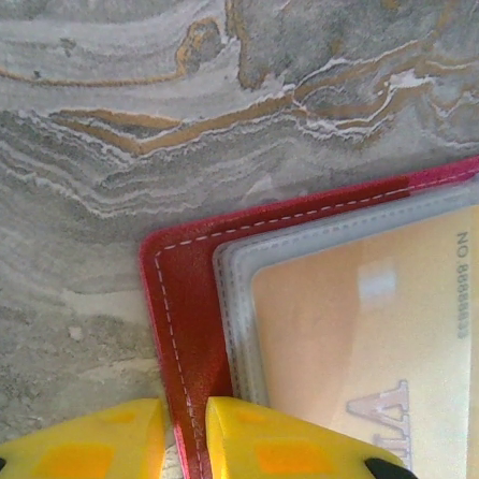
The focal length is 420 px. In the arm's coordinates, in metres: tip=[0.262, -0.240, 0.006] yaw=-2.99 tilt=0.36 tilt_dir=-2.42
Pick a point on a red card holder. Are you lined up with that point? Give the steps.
Red card holder: at (177, 269)
Spot straight below the gripper: (185, 416)
Error right in the image ≈ -0.003 m
Error up in the image ≈ 0.035 m
Image right, in the arm's axes = (cos(yaw), sin(yaw)) = (cos(-2.99), sin(-2.99)) = (-0.989, -0.151)
Image up, in the arm's axes = (-sin(yaw), cos(yaw)) = (0.151, -0.989)
Move = error right × image right + error up × image up = -0.003 × (-0.989, -0.151) + 0.035 × (0.151, -0.989) = (0.008, -0.034) m
Goal = tip + move = (0.262, -0.240) + (0.008, -0.034) = (0.270, -0.274) m
Length of the move = √(0.008² + (-0.034)²) = 0.035 m
Lined up (within 0.02 m)? 0.035 ≥ 0.02, so no
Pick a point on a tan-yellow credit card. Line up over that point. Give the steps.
Tan-yellow credit card: at (371, 322)
Spot straight below the gripper: (185, 416)
Error right in the image ≈ 0.038 m
Error up in the image ≈ 0.022 m
Image right, in the arm's axes = (cos(yaw), sin(yaw)) = (cos(-2.99), sin(-2.99)) = (-0.989, -0.151)
Image up, in the arm's axes = (-sin(yaw), cos(yaw)) = (0.151, -0.989)
Move = error right × image right + error up × image up = 0.038 × (-0.989, -0.151) + 0.022 × (0.151, -0.989) = (-0.034, -0.027) m
Goal = tip + move = (0.262, -0.240) + (-0.034, -0.027) = (0.228, -0.267) m
Length of the move = √((-0.034)² + (-0.027)²) = 0.043 m
Lined up to begin with (within 0.02 m)? 0.043 ≥ 0.02, so no
